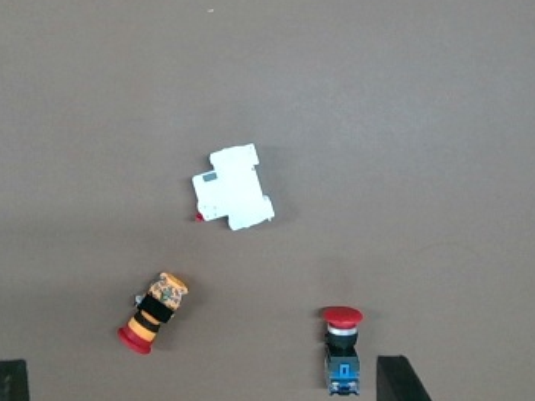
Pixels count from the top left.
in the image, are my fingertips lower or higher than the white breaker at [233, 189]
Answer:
The fingertips are lower in the image.
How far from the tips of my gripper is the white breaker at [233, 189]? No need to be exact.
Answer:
Distance is 40 cm.
